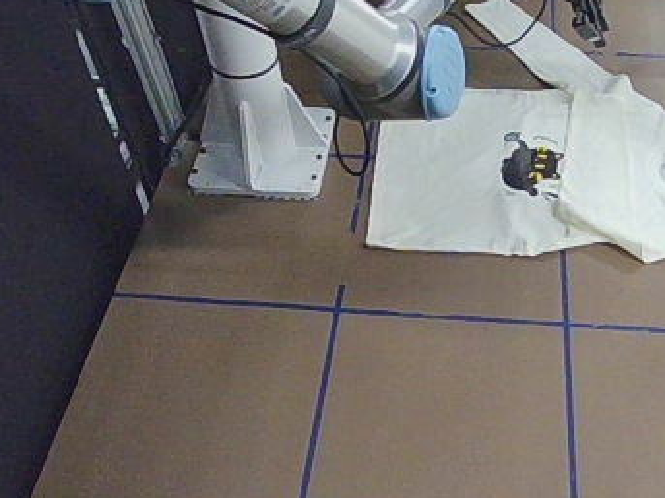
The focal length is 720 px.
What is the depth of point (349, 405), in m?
1.14
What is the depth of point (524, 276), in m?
1.30
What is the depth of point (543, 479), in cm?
107.0
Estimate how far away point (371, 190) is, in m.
1.42
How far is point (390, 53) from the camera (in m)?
0.86
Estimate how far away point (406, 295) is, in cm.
127.2
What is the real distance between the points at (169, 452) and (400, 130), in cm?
81.9
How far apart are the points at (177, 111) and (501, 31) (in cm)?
79.9
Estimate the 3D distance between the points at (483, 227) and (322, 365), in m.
0.42
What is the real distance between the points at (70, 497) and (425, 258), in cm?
69.6
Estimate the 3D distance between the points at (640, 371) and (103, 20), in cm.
109.0
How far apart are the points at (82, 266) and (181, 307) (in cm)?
18.1
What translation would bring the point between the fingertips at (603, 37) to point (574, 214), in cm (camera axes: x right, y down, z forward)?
-6.7, 35.6, -5.1
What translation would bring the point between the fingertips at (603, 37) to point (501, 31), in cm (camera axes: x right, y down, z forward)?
-17.2, -14.9, 32.3
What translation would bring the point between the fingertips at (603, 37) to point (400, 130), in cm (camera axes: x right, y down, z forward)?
-40.6, 15.1, 11.3
